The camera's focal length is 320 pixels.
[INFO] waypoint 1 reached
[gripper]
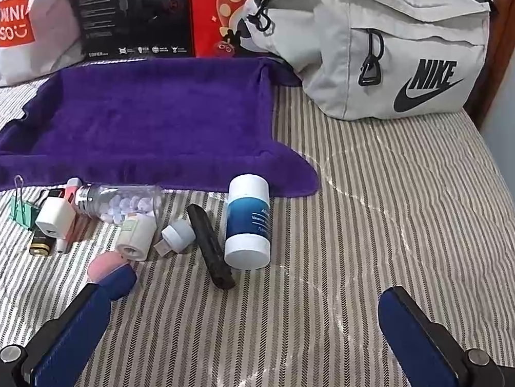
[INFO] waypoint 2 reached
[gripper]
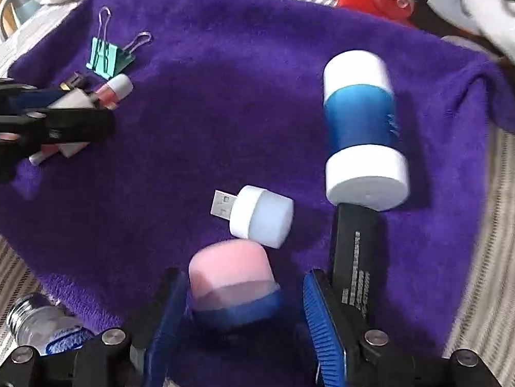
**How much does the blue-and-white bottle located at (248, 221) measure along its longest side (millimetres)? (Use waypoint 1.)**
About 82 millimeters, I think.

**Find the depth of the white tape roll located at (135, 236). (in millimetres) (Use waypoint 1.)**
244 millimeters from the camera.

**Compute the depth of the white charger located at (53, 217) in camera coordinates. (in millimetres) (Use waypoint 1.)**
Depth: 242 millimeters.

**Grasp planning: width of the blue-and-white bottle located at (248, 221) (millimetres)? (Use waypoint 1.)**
Probably around 35 millimeters.

